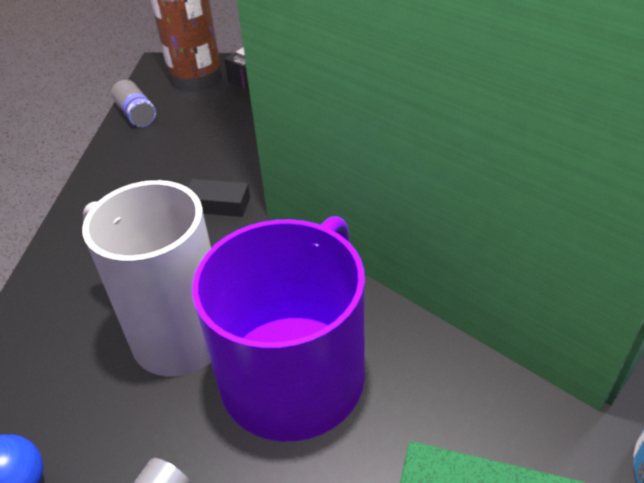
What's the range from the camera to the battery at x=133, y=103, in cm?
60.3 centimeters
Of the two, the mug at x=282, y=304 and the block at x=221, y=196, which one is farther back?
The block
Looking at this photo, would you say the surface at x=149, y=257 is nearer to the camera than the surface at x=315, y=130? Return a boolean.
True
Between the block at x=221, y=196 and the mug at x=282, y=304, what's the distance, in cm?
12.8 centimeters
